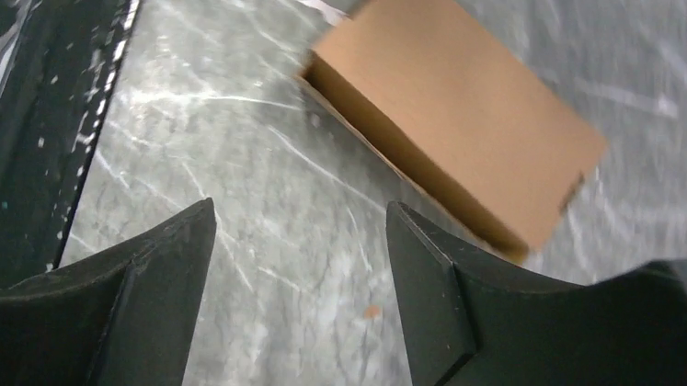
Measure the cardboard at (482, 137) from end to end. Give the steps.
Physical size ≈ 17.5 cm
Opposite edges: (350, 17), (562, 210)
Apparent size = √((562 − 350)² + (210 − 17)²) = 287 px
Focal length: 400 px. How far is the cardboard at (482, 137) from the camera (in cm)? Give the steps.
Depth = focal length × physical size ÷ apparent size = 400 × 17.5 ÷ 287 = 24.4 cm
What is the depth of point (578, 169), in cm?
24.9
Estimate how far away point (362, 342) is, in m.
0.265
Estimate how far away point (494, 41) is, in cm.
25.3
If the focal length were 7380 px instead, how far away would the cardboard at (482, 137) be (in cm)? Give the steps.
Depth = focal length × physical size ÷ apparent size = 7380 × 17.5 ÷ 287 = 450.0 cm
